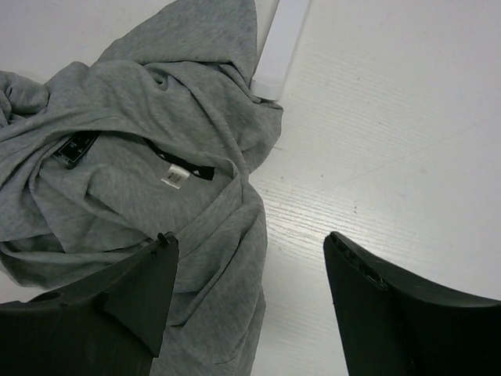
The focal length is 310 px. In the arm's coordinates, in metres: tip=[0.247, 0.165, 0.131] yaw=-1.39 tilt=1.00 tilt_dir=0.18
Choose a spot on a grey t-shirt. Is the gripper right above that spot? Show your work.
Grey t-shirt: pixel (167, 86)
Where the gripper would land: (250, 239)
Gap right in the picture ≈ -0.070 m
Gap up in the picture ≈ 0.129 m
Picture right, in the arm's axes = (cos(yaw), sin(yaw)) = (cos(-1.39), sin(-1.39)) = (0.180, -0.984)
Picture up, in the arm's axes = (-sin(yaw), cos(yaw)) = (0.984, 0.180)
Move = gap right × picture right + gap up × picture up = -0.070 × (0.180, -0.984) + 0.129 × (0.984, 0.180) = (0.114, 0.092) m
Target = tip + move = (0.247, 0.165) + (0.114, 0.092) = (0.361, 0.257) m
Distance to move = √(0.114² + 0.092²) = 0.146 m
Lined up (within 0.02 m)? 0.146 ≥ 0.02, so no
